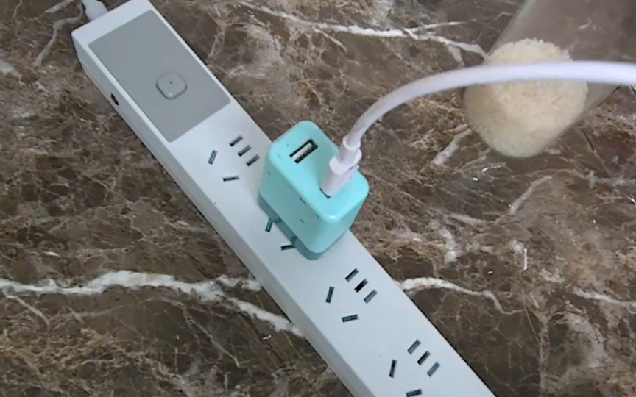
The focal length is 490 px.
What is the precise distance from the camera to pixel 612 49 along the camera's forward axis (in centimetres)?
22.7

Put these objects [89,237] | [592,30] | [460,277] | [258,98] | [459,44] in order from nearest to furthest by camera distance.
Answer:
1. [592,30]
2. [89,237]
3. [460,277]
4. [258,98]
5. [459,44]

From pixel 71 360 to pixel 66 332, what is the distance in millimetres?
13

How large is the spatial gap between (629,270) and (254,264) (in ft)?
0.752

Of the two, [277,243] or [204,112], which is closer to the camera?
[277,243]

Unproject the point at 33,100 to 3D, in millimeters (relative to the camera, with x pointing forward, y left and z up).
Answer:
(269, 151, 48)

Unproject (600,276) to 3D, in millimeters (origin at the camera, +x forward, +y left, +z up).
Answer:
(292, -169, -45)

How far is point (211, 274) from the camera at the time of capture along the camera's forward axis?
24.9 cm

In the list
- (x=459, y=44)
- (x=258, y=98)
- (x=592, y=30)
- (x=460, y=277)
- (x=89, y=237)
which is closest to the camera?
(x=592, y=30)

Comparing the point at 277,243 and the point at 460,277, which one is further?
the point at 460,277

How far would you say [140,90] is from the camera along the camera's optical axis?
9.75 inches

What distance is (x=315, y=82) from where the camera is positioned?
30.8 cm

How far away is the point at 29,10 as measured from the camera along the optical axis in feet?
0.953

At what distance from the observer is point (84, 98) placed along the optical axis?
0.275 m

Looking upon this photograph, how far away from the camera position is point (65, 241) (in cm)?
24.2

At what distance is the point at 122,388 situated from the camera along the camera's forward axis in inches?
8.68

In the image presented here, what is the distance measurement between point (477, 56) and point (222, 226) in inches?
8.27

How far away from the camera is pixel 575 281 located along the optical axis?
0.287 m

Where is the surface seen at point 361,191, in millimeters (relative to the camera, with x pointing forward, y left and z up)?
(198, -17, 2)

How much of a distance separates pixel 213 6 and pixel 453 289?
0.215 meters

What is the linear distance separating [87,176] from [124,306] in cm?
6.8

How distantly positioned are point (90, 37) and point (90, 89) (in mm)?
33

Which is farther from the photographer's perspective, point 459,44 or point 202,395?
point 459,44
